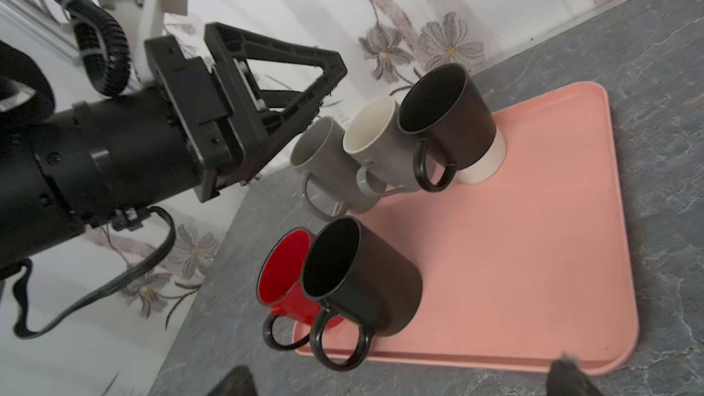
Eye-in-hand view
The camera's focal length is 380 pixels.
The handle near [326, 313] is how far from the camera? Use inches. 13.8 inches
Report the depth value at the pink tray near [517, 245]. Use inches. 13.9 inches
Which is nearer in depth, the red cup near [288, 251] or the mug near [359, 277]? the mug
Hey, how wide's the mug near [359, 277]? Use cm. 11.1 centimeters
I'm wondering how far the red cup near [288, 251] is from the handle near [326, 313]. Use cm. 14.3 centimeters
